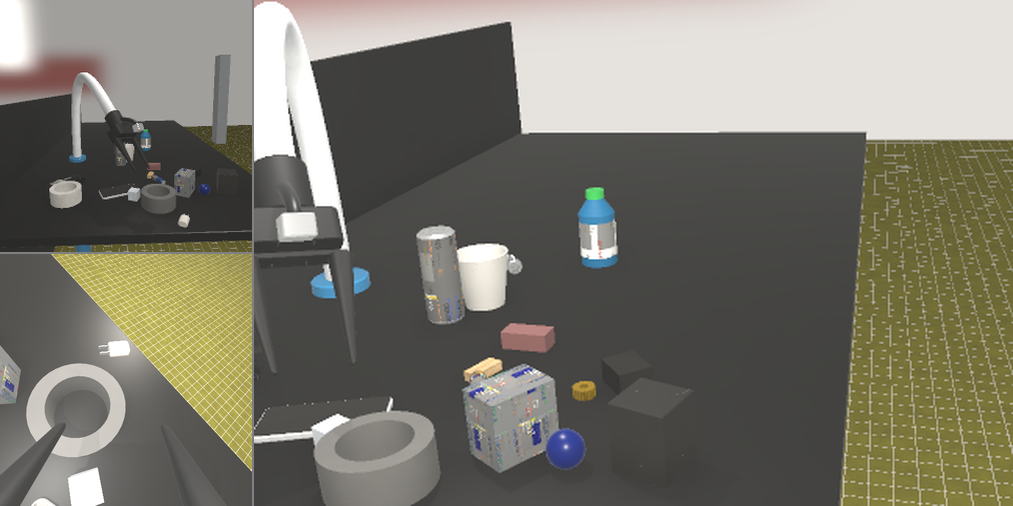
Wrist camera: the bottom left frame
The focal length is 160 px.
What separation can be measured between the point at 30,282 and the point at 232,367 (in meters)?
1.277

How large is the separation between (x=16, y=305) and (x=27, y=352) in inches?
4.33

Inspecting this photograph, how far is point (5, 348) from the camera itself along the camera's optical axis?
260 mm

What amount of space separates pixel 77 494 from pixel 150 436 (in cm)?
11.7

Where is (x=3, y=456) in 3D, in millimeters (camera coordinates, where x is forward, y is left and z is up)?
(200, 152, -94)

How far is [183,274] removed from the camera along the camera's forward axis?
1.569 m

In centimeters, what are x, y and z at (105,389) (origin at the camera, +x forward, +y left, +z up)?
(20.9, 2.6, -1.2)

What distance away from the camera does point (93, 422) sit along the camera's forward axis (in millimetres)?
236

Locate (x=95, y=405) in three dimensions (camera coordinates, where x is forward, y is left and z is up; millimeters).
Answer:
(247, 47, -39)

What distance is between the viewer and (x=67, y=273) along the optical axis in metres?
0.360

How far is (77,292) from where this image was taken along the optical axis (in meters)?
0.340

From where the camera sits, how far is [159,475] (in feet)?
0.728

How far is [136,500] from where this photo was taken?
0.206 metres

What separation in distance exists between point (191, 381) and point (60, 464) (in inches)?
39.57

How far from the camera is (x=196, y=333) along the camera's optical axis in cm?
125.9

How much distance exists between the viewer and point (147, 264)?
1537 millimetres
